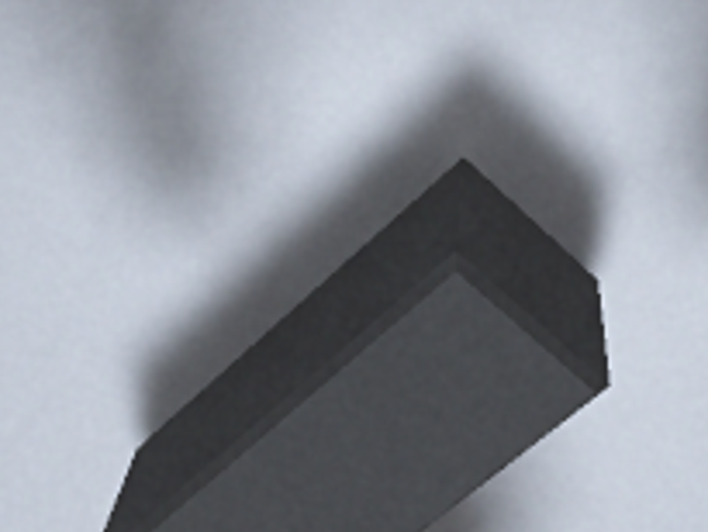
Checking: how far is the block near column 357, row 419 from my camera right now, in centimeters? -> 13.5 centimeters.
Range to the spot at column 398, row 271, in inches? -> 5.3 inches.
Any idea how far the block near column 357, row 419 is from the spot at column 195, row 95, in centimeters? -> 3.9 centimeters.
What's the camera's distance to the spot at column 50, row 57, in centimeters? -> 14.4 centimeters.
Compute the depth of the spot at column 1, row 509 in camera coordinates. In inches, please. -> 6.9 inches.
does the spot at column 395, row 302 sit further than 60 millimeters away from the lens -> Yes.
